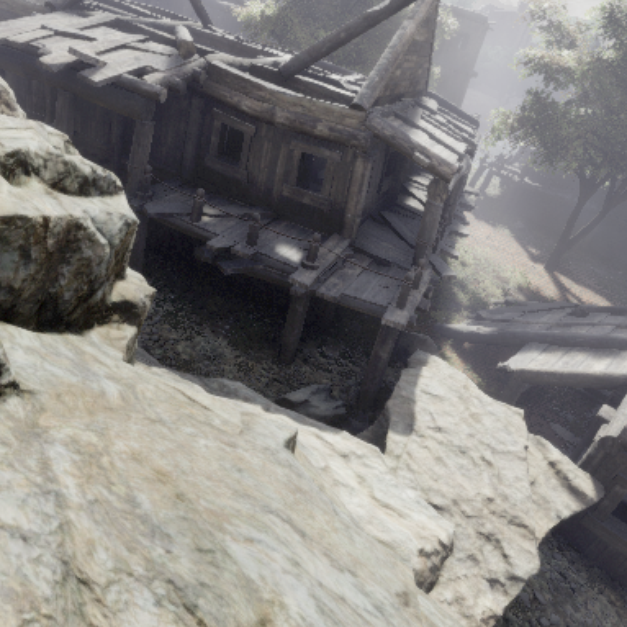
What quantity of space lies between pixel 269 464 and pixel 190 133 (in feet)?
41.2

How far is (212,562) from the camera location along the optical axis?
79.8 inches

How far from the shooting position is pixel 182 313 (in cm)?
1343

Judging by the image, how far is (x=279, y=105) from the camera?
13.1 metres

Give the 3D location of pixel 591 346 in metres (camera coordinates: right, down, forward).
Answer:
(7.42, 0.90, 14.44)

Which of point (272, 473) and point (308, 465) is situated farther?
point (308, 465)

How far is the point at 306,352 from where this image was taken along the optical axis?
45.3 ft

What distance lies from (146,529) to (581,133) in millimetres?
23885

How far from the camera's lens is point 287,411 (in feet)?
31.0

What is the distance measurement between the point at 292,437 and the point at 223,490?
1.56 metres

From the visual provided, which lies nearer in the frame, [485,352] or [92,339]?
[92,339]

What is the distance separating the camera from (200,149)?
14.3 meters

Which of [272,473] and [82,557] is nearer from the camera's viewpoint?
[82,557]

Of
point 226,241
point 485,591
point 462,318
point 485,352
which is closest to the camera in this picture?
point 485,591

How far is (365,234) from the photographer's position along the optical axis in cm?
1478

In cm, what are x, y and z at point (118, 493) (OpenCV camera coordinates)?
(-86, 79, 224)

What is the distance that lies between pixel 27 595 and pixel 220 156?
1396 cm

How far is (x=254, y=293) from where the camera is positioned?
15.3 m

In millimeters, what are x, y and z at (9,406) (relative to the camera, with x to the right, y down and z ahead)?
(-1606, 492, 2663)

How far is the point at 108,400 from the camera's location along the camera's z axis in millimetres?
3293

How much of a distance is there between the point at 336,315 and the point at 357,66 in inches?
702

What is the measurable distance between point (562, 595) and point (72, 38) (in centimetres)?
1623

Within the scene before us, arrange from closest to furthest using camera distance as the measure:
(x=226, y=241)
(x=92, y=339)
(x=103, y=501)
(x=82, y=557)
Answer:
(x=82, y=557) < (x=103, y=501) < (x=92, y=339) < (x=226, y=241)
